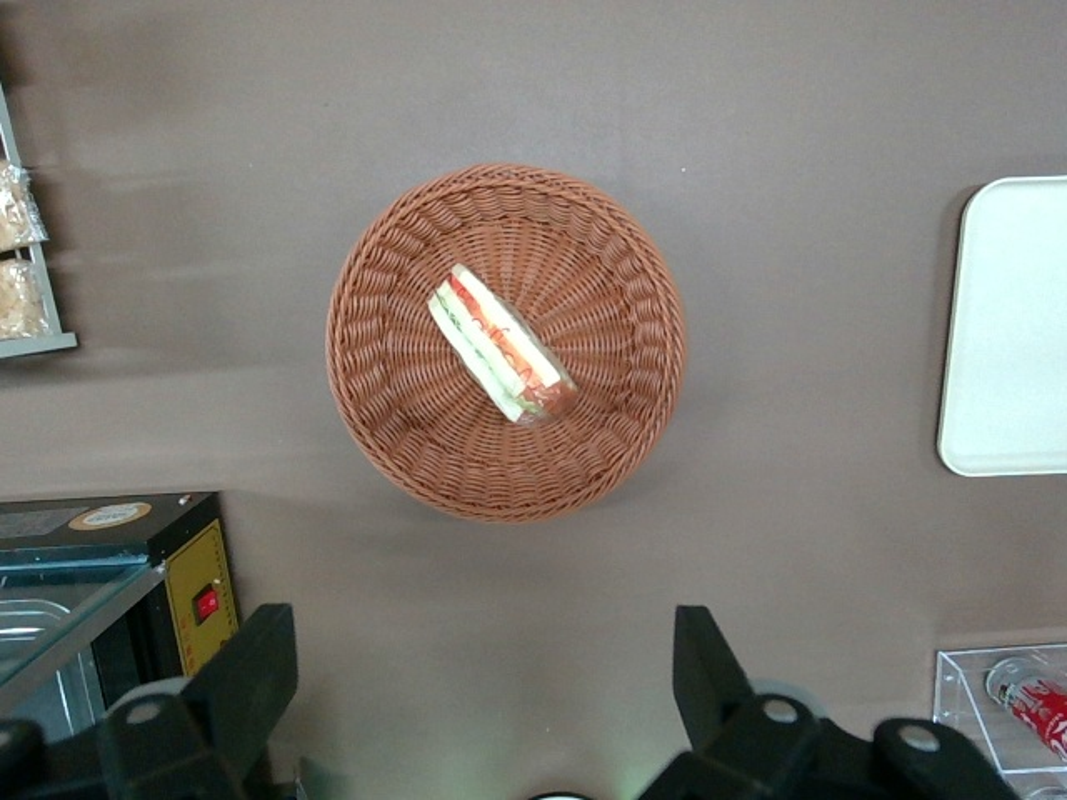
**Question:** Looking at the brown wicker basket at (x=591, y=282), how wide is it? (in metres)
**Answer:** 0.287 m

